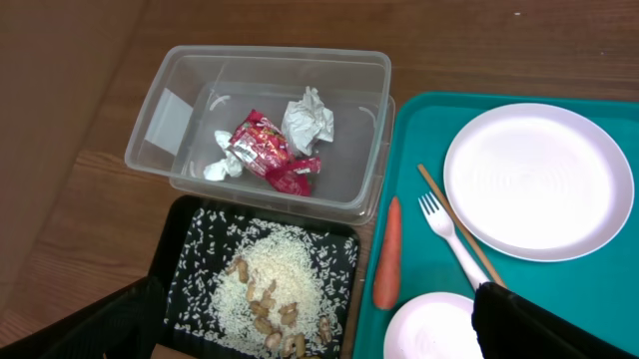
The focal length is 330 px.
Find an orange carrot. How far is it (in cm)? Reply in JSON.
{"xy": [386, 283], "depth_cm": 36.0}
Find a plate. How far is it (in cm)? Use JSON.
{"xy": [540, 184], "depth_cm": 37.1}
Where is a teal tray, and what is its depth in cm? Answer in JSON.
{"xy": [584, 288], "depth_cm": 33.3}
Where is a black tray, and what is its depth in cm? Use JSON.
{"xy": [176, 339], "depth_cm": 42.6}
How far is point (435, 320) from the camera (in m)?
0.356
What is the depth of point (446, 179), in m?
0.387
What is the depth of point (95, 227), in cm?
51.6
